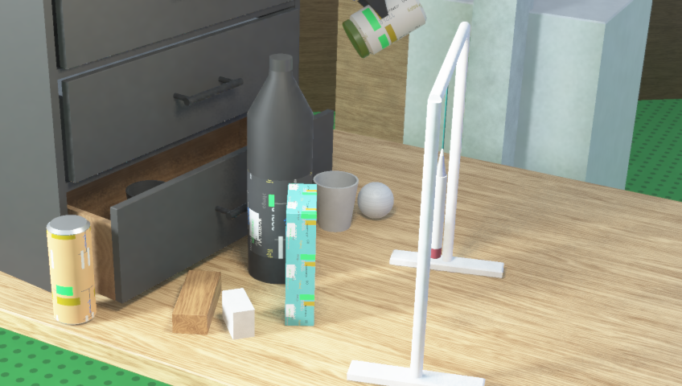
How much distance separates the camera from the jar at pixel <385, 29> (meters)? Return JSON.

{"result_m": 1.89}

Camera-to-ball at pixel <375, 200> range (meters)? Return JSON.

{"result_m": 1.68}

Determine whether the box at pixel <300, 254> is located at a distance greater than 0.7 meters from the camera. Return JSON.

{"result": true}

